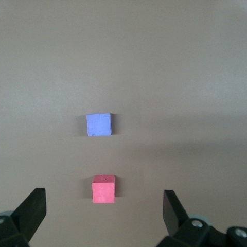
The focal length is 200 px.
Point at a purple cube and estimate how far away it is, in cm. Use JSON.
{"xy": [98, 124], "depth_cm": 52.6}
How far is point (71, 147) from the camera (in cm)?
59.6
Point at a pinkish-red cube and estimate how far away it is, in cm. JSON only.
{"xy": [103, 189], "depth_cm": 54.5}
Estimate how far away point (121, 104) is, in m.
0.582
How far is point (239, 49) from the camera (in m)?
0.562
